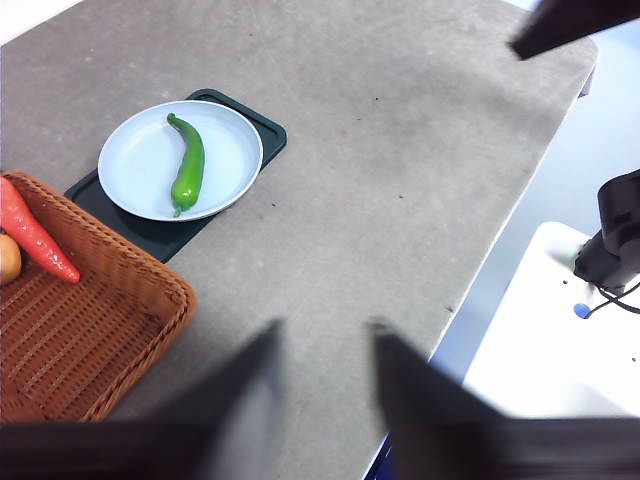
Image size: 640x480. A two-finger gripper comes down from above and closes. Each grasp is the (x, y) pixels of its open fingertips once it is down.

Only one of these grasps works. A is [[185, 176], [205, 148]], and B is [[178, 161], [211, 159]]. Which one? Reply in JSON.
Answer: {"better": "B", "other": "too_narrow"}

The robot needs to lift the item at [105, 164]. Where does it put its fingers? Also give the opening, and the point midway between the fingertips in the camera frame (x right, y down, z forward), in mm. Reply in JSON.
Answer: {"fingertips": [[175, 165], [214, 155]], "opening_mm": 51, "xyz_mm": [-175, -106, 600]}

